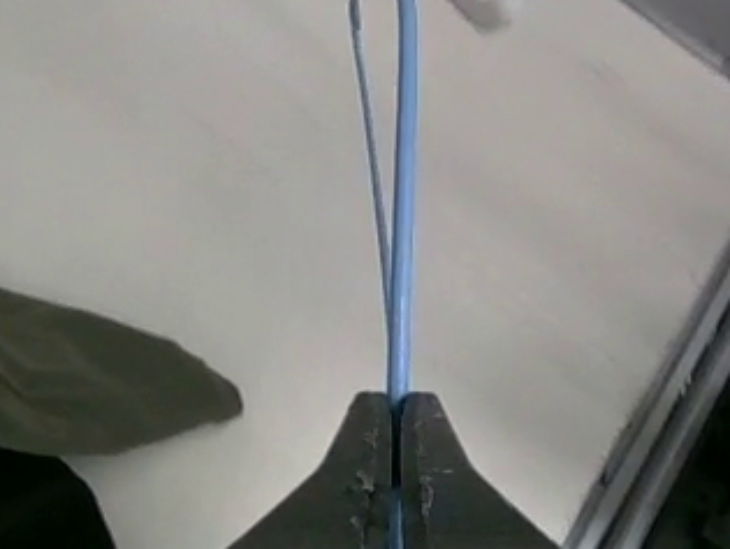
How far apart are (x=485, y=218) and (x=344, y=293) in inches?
4.09

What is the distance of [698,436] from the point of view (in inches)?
20.37

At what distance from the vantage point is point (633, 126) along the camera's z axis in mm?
605

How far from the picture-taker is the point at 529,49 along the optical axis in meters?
0.610

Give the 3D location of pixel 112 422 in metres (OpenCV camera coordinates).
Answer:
(-0.113, 0.067, 0.408)

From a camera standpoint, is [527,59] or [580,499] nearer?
[580,499]

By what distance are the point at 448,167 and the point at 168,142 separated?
0.167 meters

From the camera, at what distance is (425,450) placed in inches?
4.43

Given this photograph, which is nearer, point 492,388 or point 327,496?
point 327,496

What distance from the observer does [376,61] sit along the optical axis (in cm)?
57.8

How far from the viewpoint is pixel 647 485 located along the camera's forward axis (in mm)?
503

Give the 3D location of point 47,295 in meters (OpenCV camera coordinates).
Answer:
(-0.163, 0.011, 0.473)

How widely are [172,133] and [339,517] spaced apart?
461 millimetres

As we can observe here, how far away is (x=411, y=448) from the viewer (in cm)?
11.4

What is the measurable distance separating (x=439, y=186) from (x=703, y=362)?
0.642 feet

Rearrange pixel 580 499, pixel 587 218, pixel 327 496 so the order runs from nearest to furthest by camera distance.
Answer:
pixel 327 496 → pixel 580 499 → pixel 587 218

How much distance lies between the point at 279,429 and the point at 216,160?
160 millimetres

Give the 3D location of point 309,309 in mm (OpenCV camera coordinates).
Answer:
(-30, 19, 502)

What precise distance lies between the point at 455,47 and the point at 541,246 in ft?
0.484

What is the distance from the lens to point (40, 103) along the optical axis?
0.515 m

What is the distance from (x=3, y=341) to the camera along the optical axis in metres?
0.409

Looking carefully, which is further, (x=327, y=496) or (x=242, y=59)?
(x=242, y=59)

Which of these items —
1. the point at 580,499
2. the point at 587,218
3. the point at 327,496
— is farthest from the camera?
the point at 587,218
